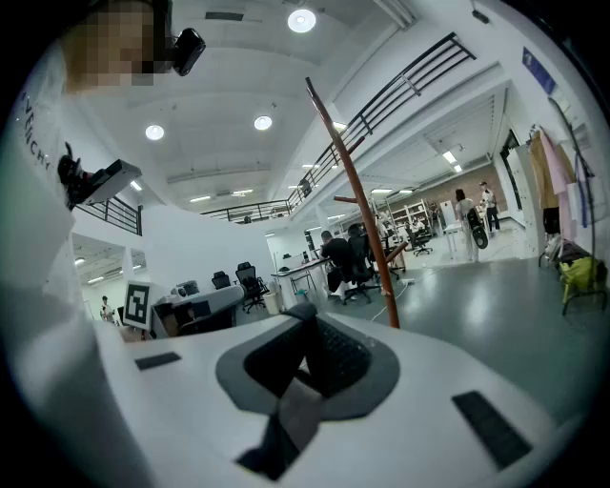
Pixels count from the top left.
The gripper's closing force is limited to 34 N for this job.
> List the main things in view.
Office chairs, desks, people, railings, ceiling lights, brown pole, black-and-white marker, hanging clothes
> Any idea how far the point @ (363, 208) is from the point at (332, 163)? In meters, please. Roughly is fine. Reply in plain English.
roughly 4.6 m
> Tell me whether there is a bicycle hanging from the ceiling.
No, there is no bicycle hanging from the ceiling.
> In this picture, how far from the camera is the point at (386, 144)? In meters, please. Roughly is fine. Reply in plain English.
I'd estimate 2.3 m.
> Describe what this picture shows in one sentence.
A fisheye view of a large, bright indoor workspace with desks, office chairs, several people and a railed upper level, with a white surface and dark gripper parts in the foreground.
> What depth does the camera see the point @ (363, 208) at? In meters, please. Roughly is fine. Reply in plain English.
That's 0.5 m.
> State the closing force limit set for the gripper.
34 N
> Which one is less deep in the scene, the point at (395, 122) or the point at (332, 163)? Reply in plain English.
The point at (395, 122), it seems.
